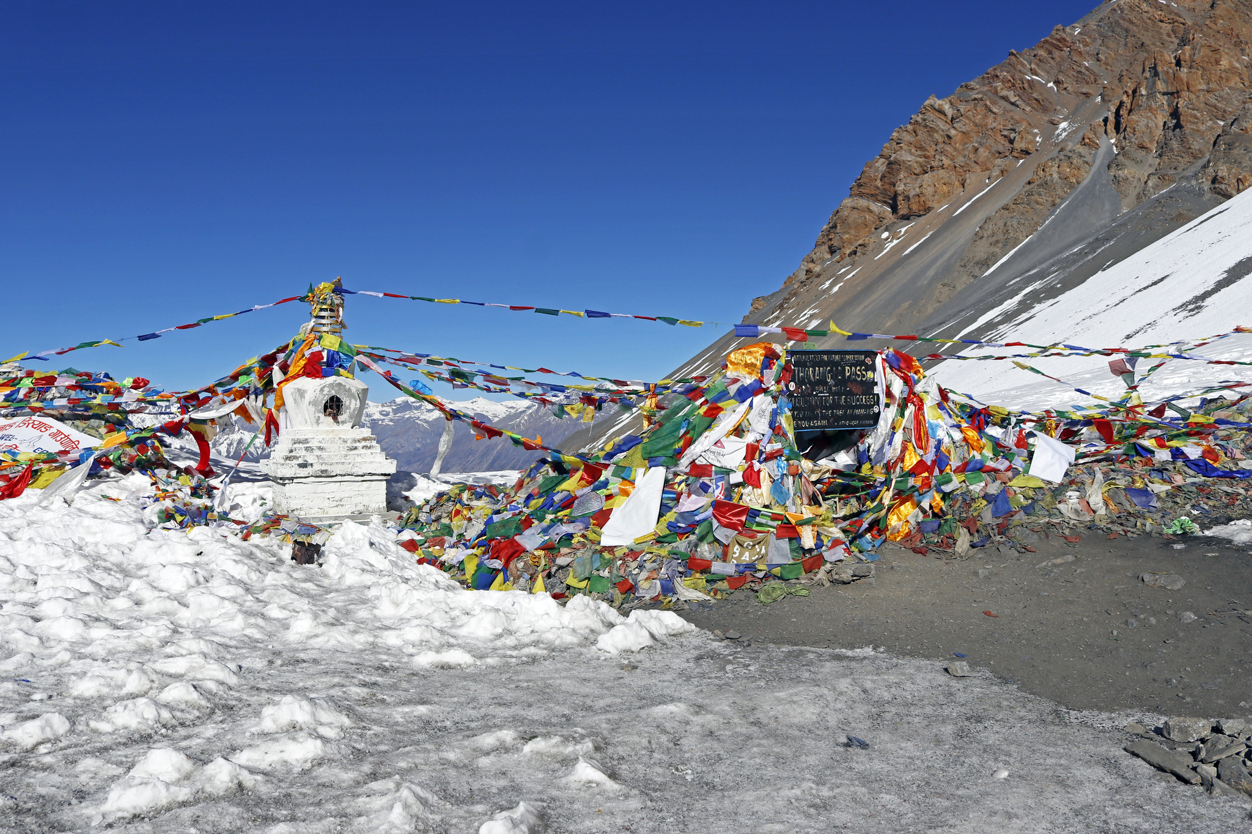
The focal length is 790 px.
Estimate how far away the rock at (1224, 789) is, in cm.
328.9
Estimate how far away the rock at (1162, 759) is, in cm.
354.3
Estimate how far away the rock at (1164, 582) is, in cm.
615.2
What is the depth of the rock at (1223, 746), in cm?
350.6
